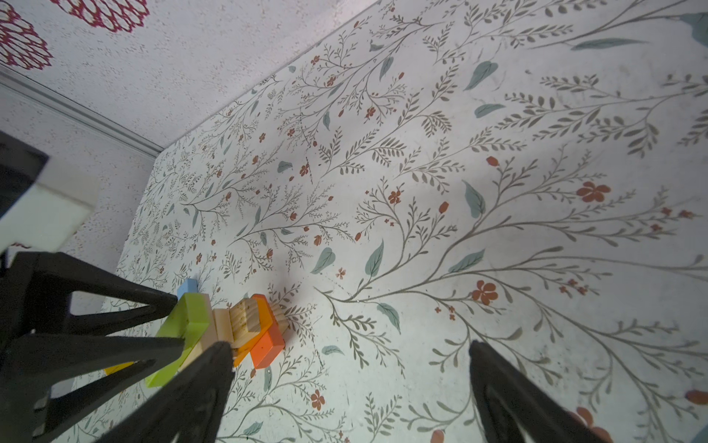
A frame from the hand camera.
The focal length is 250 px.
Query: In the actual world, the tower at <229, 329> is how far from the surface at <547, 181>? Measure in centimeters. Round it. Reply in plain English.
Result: Taking depth into account, the tower at <229, 329> and the surface at <547, 181> are 27 cm apart.
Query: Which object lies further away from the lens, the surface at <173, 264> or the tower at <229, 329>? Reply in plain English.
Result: Between the tower at <229, 329> and the surface at <173, 264>, the one that lies farther from the camera is the surface at <173, 264>.
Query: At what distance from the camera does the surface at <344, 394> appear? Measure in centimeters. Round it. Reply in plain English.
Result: The depth of the surface at <344, 394> is 20 cm.
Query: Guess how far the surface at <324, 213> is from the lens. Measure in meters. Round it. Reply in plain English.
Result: The surface at <324, 213> is at a depth of 0.28 m.
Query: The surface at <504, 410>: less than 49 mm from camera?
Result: No.
